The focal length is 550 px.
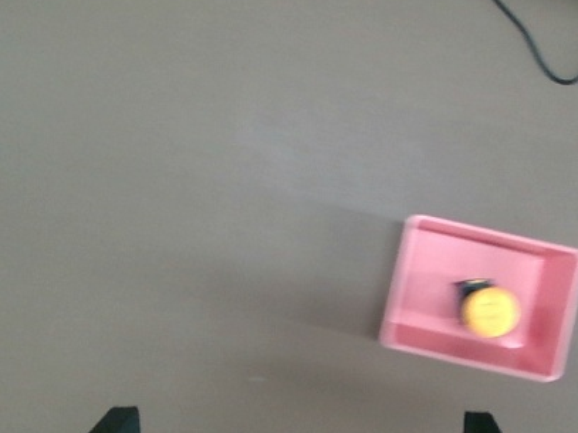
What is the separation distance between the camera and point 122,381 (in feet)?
1.690

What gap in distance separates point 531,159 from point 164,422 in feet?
1.358

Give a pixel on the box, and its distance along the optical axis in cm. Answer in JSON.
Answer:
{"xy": [419, 317], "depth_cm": 49.1}

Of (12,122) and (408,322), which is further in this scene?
(12,122)

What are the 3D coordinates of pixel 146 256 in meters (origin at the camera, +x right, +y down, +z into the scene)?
(-0.128, 0.036, 0.514)

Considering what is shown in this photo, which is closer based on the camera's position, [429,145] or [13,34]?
[429,145]

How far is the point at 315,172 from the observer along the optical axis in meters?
0.501

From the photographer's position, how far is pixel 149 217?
514 mm

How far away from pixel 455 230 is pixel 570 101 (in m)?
0.162

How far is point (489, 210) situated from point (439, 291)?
87mm

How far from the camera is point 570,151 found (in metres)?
0.480

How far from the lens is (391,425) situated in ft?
1.619

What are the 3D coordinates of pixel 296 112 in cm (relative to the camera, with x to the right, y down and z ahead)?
(0.7, -9.4, 50.3)

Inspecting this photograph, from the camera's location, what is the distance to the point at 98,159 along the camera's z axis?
519 millimetres

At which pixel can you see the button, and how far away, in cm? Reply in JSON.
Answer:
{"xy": [489, 311], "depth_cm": 40.8}

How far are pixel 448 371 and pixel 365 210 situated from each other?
16.5cm

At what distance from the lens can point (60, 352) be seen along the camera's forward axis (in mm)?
520

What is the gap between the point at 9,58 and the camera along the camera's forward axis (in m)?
0.527
